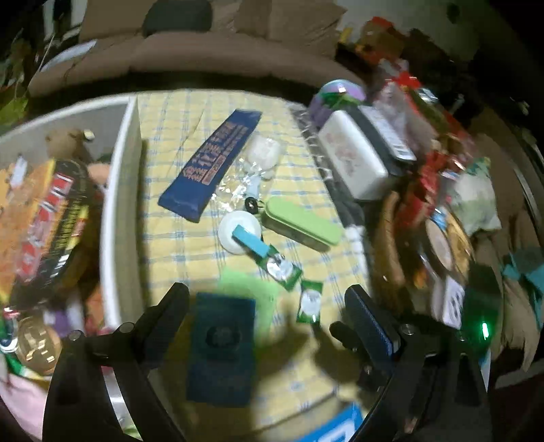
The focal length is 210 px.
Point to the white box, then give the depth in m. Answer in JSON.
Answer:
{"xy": [119, 218], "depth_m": 0.143}

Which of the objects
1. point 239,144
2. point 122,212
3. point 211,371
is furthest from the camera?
point 239,144

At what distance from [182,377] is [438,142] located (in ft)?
1.540

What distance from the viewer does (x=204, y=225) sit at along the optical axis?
10.11 inches

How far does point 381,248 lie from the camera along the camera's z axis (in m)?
0.274

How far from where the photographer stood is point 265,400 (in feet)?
0.575

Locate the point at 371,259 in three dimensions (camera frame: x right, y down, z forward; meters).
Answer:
(0.172, 0.056, 0.311)

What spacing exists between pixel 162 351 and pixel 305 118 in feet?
1.728

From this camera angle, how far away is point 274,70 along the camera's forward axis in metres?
0.791

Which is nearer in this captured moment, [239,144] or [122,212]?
[122,212]

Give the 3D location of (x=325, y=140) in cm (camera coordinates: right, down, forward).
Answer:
(12.1, -17.7, 40.1)

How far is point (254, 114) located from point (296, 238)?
0.281 meters

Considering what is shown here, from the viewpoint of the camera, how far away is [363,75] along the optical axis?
103.8 cm

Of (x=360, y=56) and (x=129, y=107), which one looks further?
(x=360, y=56)

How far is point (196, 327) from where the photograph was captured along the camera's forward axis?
195mm

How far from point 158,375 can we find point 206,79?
101.2 centimetres

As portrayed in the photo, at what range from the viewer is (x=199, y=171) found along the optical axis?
0.274 metres

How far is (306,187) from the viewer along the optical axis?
13.68 inches
